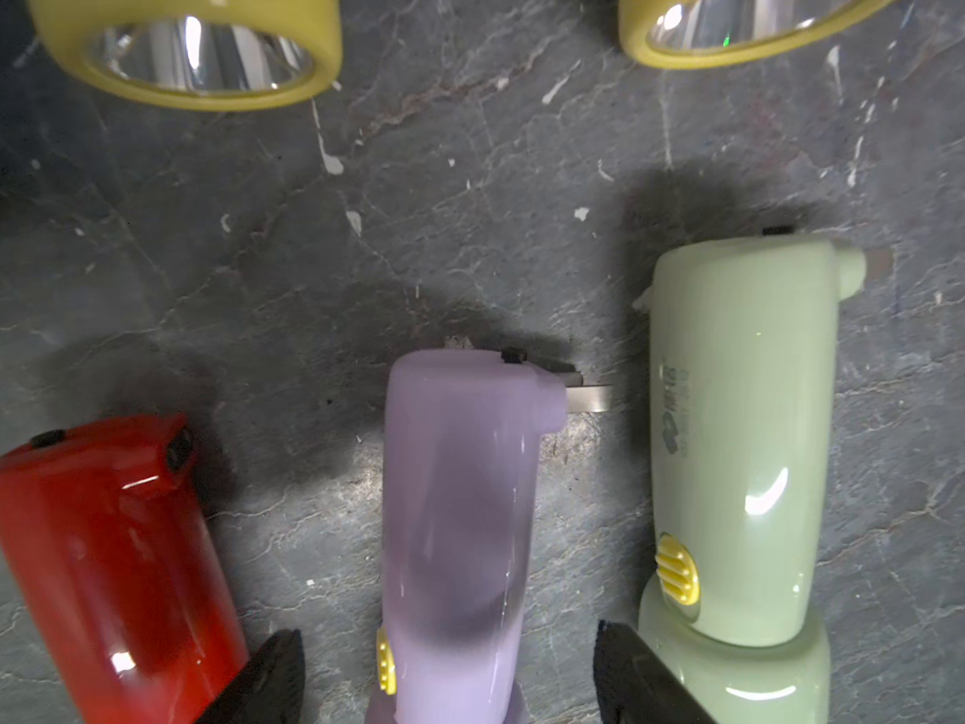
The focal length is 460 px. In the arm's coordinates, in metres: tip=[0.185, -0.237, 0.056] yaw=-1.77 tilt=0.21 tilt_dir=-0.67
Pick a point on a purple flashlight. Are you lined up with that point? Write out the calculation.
Purple flashlight: pixel (457, 538)
Spot straight below the gripper: (448, 628)
Error right in the picture ≈ 0.002 m
Error up in the picture ≈ 0.020 m
Picture right, in the arm's axes = (cos(yaw), sin(yaw)) = (cos(-1.77), sin(-1.77)) = (-0.198, -0.980)
Picture up, in the arm's axes = (-sin(yaw), cos(yaw)) = (0.980, -0.198)
Move = error right × picture right + error up × picture up = 0.002 × (-0.198, -0.980) + 0.020 × (0.980, -0.198) = (0.019, -0.006) m
Target = tip + move = (0.185, -0.237) + (0.019, -0.006) = (0.204, -0.243) m
Distance to move = √(0.019² + (-0.006)²) = 0.01992 m
Lined up (within 0.02 m)? 0.01992 < 0.02, so yes
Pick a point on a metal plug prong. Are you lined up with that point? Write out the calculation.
Metal plug prong: pixel (582, 393)
Spot straight below the gripper: (448, 628)
Error right in the picture ≈ 0.040 m
Error up in the picture ≈ 0.040 m
Picture right, in the arm's axes = (cos(yaw), sin(yaw)) = (cos(-1.77), sin(-1.77)) = (-0.198, -0.980)
Picture up, in the arm's axes = (-sin(yaw), cos(yaw)) = (0.980, -0.198)
Move = error right × picture right + error up × picture up = 0.040 × (-0.198, -0.980) + 0.040 × (0.980, -0.198) = (0.031, -0.047) m
Target = tip + move = (0.185, -0.237) + (0.031, -0.047) = (0.216, -0.284) m
Distance to move = √(0.031² + (-0.047)²) = 0.056 m
Lined up (within 0.02 m)? 0.056 ≥ 0.02, so no
